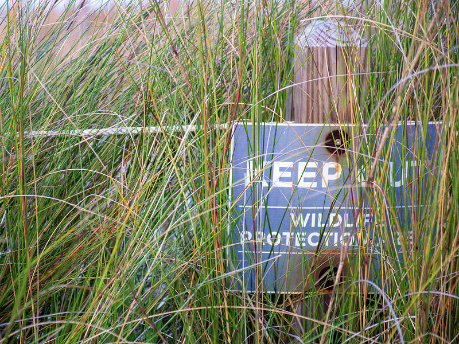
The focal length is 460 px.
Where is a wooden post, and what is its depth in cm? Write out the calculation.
Location: (327, 103)
Edge pixels: (311, 325), (332, 23)
Apparent size = sqrt((332 - 311)^2 + (325 - 23)^2) = 303 px
Actual size ≈ 44.7 cm
Depth = focal length * actual size / apparent size = 460 * 44.7 / 303 = 67.9 cm
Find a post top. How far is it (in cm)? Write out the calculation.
Location: (329, 35)
Edge pixels: (297, 34), (365, 40)
Apparent size = sqrt((365 - 297)^2 + (40 - 34)^2) = 68 px
Actual size ≈ 10.1 cm
Depth = focal length * actual size / apparent size = 460 * 10.1 / 68 = 68.3 cm
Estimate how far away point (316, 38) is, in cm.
67.3
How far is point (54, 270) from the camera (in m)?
0.71
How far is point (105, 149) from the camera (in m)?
0.89
